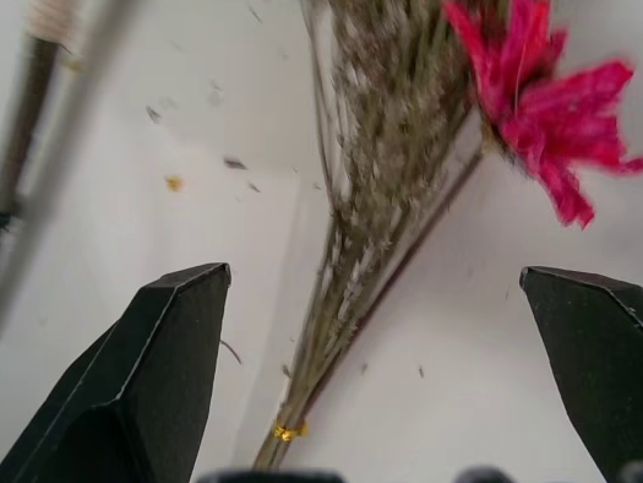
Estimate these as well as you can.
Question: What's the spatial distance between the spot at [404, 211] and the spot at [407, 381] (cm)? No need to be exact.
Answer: The distance is about 7 cm.

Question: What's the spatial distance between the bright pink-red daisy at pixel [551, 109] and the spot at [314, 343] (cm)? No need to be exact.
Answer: The distance is about 10 cm.

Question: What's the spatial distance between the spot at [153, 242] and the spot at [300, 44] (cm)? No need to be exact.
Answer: The distance is about 9 cm.

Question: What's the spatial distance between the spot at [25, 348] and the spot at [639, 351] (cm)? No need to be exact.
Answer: The distance is about 20 cm.

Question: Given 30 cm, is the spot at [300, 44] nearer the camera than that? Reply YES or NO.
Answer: YES

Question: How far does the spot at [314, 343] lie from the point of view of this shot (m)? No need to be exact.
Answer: Looks like 0.17 m.

